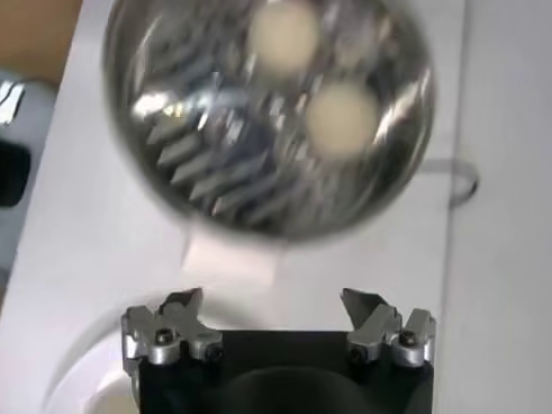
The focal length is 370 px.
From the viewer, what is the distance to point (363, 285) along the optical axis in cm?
51.2

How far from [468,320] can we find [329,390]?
1.590ft

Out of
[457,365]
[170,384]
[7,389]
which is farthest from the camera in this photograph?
[457,365]

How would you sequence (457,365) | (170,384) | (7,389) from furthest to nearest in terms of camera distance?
(457,365) > (7,389) > (170,384)

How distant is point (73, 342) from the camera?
0.435 meters

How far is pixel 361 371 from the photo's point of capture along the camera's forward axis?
0.141 metres

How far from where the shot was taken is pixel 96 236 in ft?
1.486

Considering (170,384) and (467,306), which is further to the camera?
(467,306)

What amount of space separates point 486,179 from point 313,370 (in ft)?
1.728

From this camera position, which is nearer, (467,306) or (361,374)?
(361,374)

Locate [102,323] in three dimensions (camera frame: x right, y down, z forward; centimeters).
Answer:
(-21.5, 14.4, 44.2)

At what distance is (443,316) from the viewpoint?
0.528 meters

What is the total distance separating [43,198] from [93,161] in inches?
3.04

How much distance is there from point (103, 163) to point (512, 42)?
63.9 cm

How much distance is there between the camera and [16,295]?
42.9cm

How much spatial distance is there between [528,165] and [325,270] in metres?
0.353

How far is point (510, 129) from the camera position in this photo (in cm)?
57.7

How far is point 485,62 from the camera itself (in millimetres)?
586

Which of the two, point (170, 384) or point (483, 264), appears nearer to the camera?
point (170, 384)

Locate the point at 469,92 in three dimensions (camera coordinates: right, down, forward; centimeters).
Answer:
(29.5, -17.4, 57.7)

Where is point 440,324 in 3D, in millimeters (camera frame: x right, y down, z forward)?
(229, 165, 526)

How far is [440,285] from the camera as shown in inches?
20.96

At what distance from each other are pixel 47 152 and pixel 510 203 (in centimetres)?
65.0
